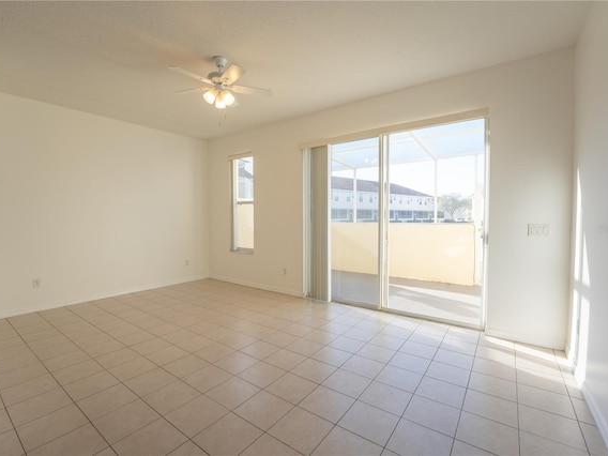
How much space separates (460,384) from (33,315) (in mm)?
4915

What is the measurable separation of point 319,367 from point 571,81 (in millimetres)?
3419

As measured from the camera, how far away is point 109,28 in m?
2.34

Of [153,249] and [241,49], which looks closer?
[241,49]

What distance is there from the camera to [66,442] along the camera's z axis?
1.64 meters

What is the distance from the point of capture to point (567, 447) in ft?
5.51

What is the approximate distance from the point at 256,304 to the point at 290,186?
1903mm

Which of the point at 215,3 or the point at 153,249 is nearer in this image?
the point at 215,3

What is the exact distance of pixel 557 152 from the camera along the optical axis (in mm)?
2811

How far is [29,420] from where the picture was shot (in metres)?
1.81

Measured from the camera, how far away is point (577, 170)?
2615mm

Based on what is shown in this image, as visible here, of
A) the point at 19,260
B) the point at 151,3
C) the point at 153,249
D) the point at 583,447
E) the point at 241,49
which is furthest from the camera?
the point at 153,249

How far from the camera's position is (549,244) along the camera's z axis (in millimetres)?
2861

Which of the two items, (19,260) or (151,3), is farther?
(19,260)

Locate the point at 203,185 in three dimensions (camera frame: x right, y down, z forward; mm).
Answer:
(-2078, -873, 5970)

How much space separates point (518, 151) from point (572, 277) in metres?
1.26

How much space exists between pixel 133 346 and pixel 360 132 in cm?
366

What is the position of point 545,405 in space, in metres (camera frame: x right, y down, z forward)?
(1.64, 1.21, 2.05)

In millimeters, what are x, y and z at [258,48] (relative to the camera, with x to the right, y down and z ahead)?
(-422, -1644, 2668)

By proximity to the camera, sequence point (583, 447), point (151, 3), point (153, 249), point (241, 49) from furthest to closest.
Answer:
1. point (153, 249)
2. point (241, 49)
3. point (151, 3)
4. point (583, 447)

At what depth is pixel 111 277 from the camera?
459 centimetres

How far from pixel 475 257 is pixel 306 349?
3258 mm

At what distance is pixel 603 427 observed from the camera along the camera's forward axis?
178 centimetres
